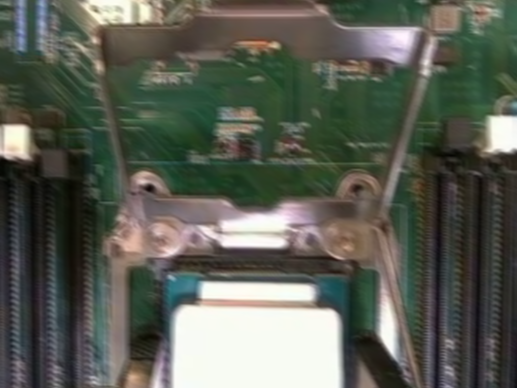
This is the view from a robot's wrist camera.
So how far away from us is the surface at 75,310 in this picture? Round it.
About 16 centimeters.

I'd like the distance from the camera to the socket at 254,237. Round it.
About 16 centimeters.

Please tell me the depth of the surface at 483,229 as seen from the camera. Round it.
About 16 centimeters.

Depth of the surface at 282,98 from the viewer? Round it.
About 16 centimeters.

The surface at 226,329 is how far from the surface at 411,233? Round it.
About 5 centimeters.

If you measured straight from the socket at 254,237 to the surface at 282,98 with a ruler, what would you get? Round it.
About 4 centimeters.

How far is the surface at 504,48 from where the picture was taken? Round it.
About 16 centimeters.

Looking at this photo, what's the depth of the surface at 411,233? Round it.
About 16 centimeters.

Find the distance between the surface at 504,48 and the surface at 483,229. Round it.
About 5 centimeters.

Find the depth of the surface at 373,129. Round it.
About 16 centimeters.

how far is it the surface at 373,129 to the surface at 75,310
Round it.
About 9 centimeters.

